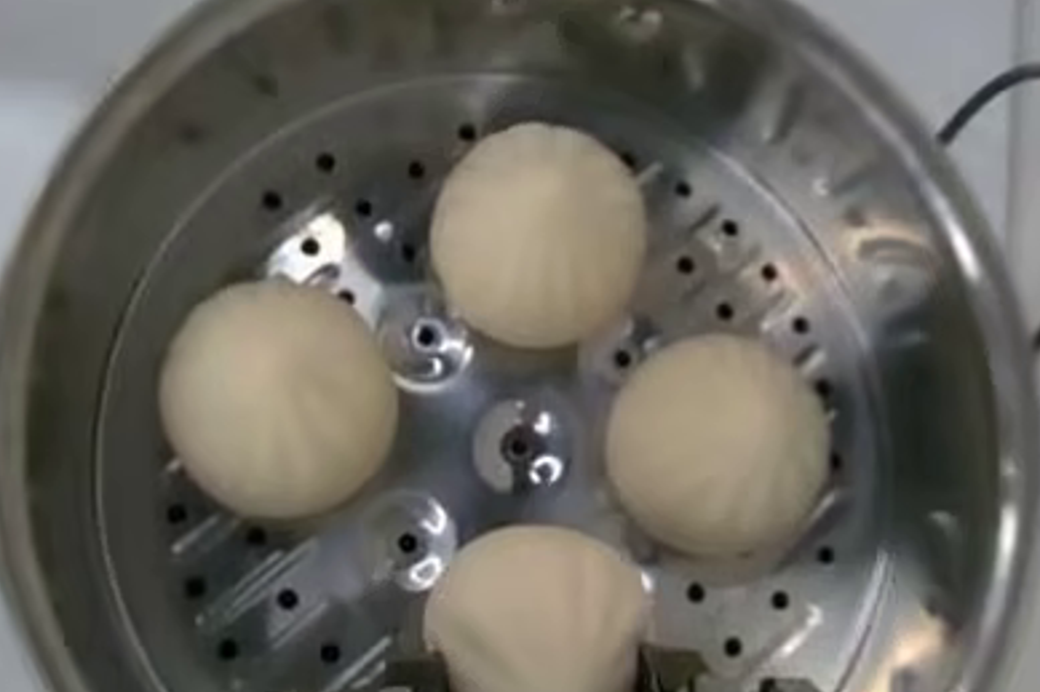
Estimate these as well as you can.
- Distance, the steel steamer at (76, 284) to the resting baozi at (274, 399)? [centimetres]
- Approximately 6.5 cm.
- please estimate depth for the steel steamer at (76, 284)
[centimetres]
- The camera is 25.4 cm from the steel steamer at (76, 284).
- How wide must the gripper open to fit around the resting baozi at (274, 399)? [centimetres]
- It's about 7.4 cm across.
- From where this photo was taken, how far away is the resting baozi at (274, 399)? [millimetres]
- It's about 262 mm away.
